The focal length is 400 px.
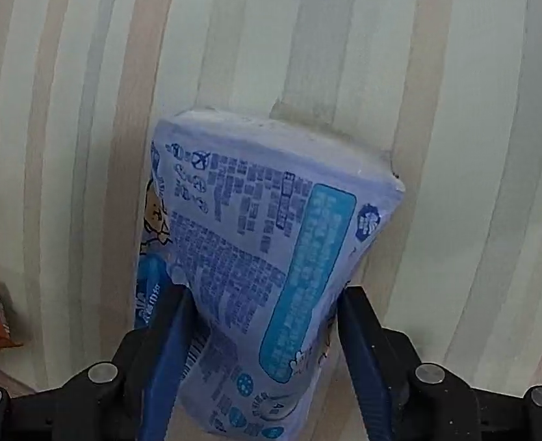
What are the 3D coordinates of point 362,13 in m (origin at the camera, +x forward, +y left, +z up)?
(0.096, -0.025, 0.056)

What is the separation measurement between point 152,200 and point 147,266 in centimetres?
2.0

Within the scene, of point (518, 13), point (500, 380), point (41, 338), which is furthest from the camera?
point (41, 338)

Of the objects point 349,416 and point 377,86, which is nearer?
point 377,86

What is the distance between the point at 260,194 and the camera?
0.293 feet

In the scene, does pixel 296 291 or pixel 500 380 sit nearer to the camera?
pixel 296 291

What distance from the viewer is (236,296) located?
97 millimetres

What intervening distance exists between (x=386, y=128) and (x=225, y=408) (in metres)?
0.092

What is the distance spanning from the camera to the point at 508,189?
0.100 m

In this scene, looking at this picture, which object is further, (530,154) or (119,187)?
(119,187)

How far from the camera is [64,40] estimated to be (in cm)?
11.3

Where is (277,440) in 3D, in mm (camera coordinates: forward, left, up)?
(106, -2, -65)

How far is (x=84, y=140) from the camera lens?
0.120 metres

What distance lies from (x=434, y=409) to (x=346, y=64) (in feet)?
0.282

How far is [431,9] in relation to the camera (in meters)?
0.092

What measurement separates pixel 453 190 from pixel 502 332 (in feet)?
0.169

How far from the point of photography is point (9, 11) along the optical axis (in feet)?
0.376

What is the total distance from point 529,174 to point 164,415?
0.113 m

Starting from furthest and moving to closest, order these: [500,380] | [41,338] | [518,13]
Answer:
[41,338]
[500,380]
[518,13]

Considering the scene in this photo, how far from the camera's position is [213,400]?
0.363 feet

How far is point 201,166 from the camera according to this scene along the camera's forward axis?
0.308 ft

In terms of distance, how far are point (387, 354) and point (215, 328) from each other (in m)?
0.046

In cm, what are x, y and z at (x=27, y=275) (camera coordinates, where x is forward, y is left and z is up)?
(13.7, 9.7, -2.4)
